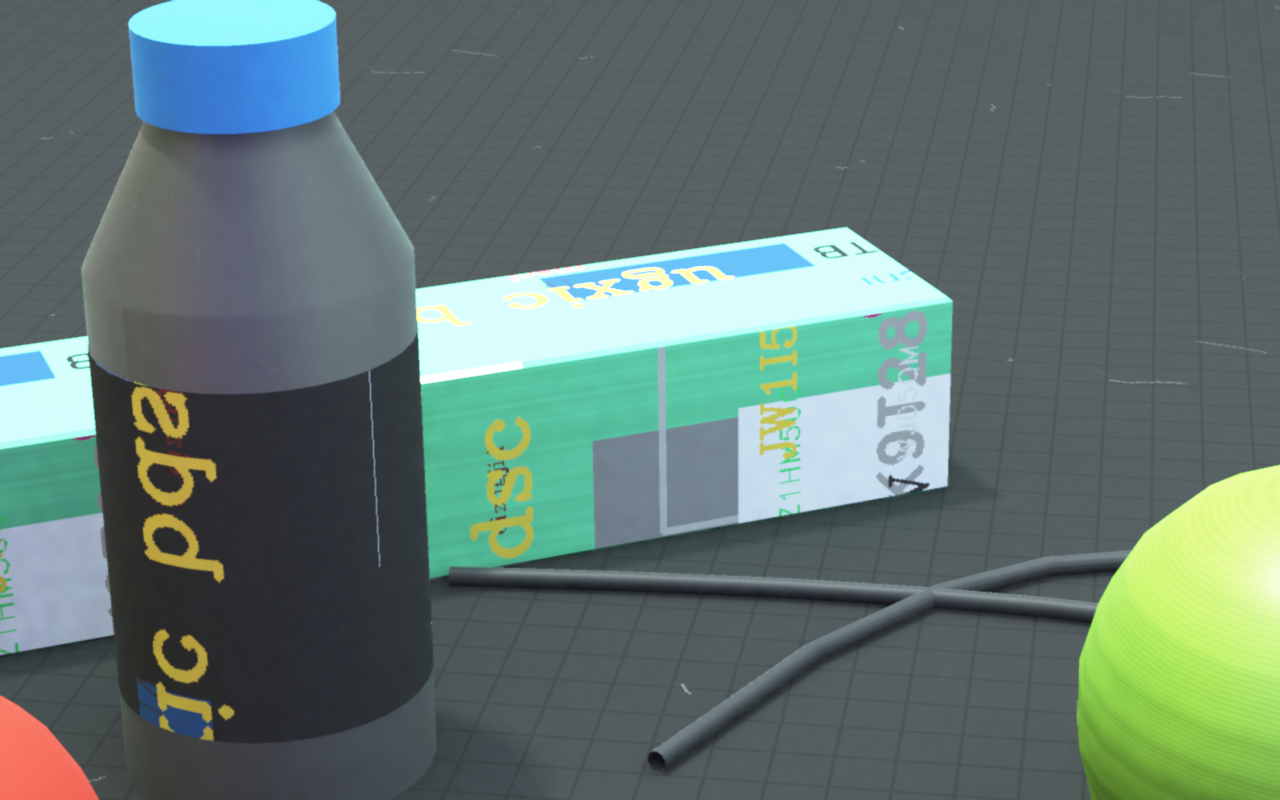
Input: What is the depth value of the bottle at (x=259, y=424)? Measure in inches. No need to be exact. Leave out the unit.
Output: 17
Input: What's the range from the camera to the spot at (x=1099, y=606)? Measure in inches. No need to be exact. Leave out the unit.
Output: 16
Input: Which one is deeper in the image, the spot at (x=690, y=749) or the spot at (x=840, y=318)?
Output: spot at (x=840, y=318)
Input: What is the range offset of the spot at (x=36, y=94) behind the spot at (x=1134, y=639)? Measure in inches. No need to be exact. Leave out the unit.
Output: 17
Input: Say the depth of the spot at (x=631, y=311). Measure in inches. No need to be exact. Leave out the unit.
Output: 21
